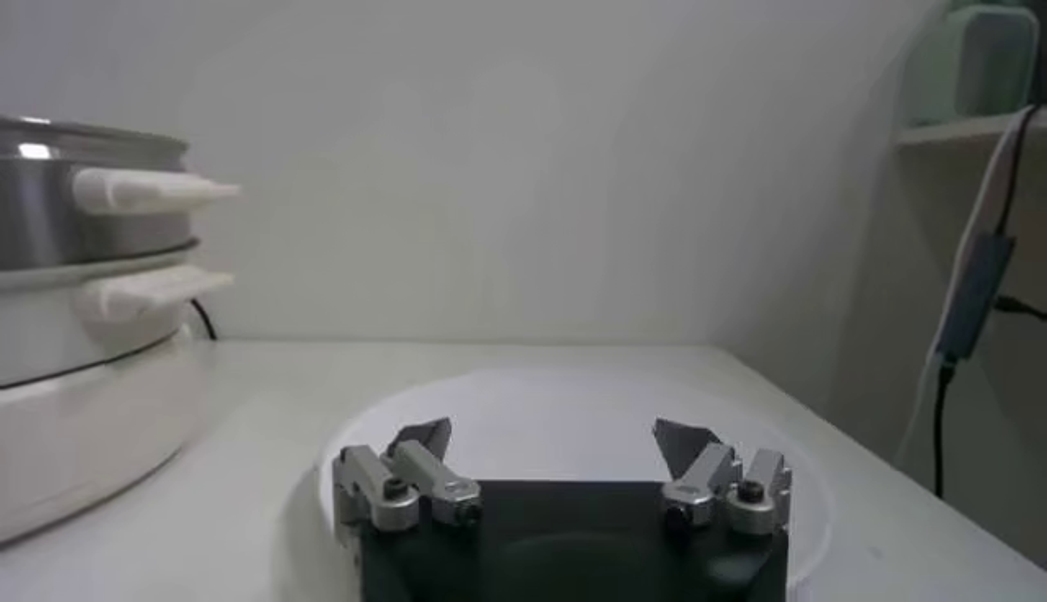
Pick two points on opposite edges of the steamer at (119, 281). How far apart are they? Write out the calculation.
Actual span ≈ 20.8 cm
Edge pixels: (119, 130), (119, 489)
Span in the image = 489 − 130 = 359 px
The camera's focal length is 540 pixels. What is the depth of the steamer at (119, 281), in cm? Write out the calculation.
Distance = focal length × actual span ÷ span in the image = 540 × 20.8 ÷ 359 = 31.3 cm
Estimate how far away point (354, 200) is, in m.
0.66
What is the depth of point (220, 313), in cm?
67.1
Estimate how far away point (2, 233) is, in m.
0.26
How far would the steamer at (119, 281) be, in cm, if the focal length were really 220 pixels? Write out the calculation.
Distance = focal length × actual span ÷ span in the image = 220 × 20.8 ÷ 359 = 12.7 cm
